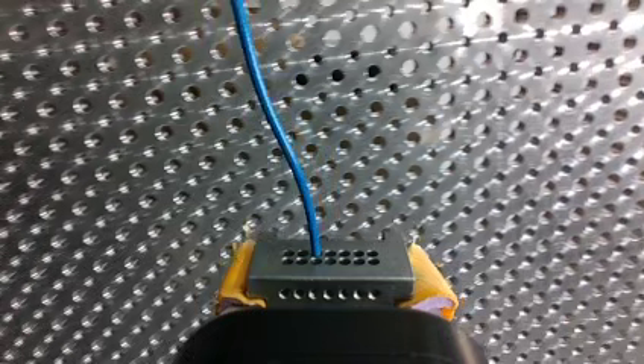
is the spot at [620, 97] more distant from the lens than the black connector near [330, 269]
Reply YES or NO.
YES
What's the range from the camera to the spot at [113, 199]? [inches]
Approx. 10.8 inches
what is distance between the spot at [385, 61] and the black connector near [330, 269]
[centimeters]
Approx. 16.6 centimeters
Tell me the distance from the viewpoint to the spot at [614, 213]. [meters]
Approx. 0.287 meters
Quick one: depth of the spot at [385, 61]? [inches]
Approx. 9.8 inches
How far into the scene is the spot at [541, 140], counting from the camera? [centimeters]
Approx. 26.8 centimeters
